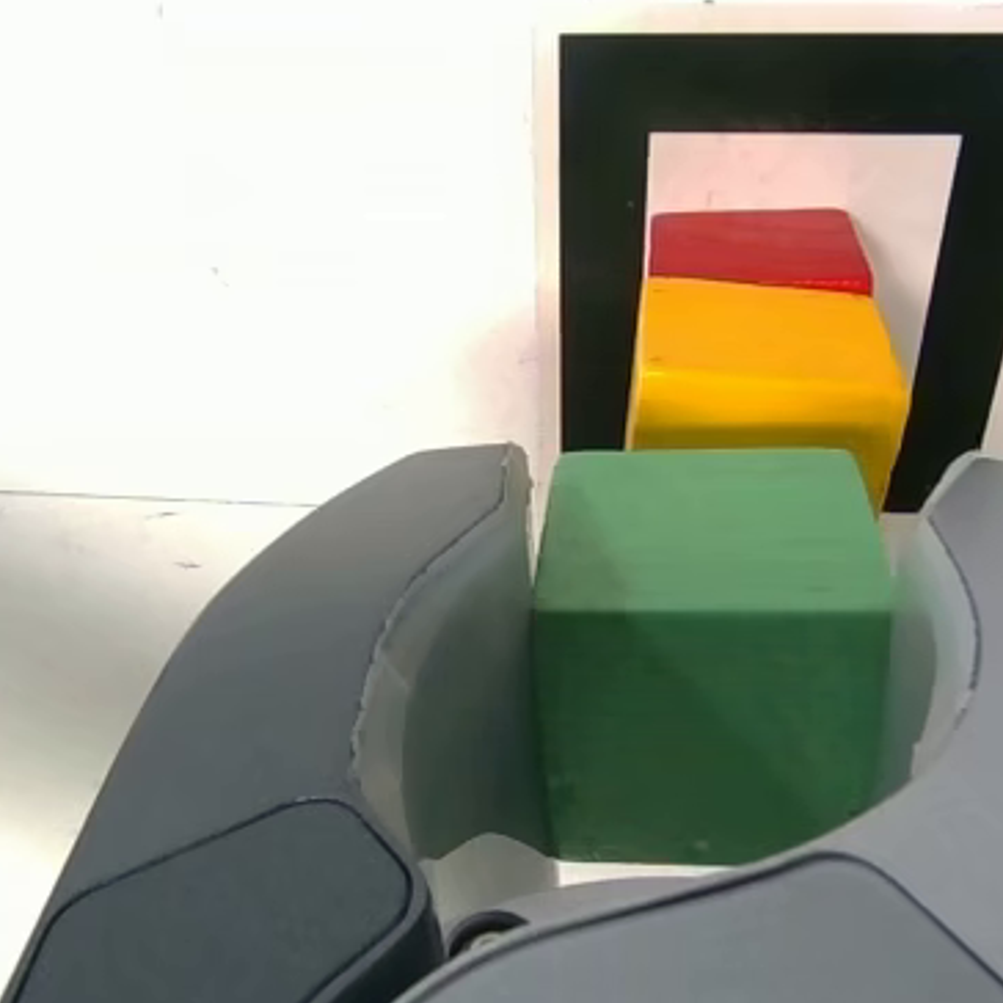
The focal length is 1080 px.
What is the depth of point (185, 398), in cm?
26.1
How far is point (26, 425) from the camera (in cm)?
27.0
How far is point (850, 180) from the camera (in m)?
0.217
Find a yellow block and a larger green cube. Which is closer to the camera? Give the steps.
Yellow block: pixel (742, 367), depth ≈ 16.2 cm
Larger green cube: pixel (698, 621), depth ≈ 11.9 cm
Depths: 11.9 < 16.2
Closer to the camera: larger green cube
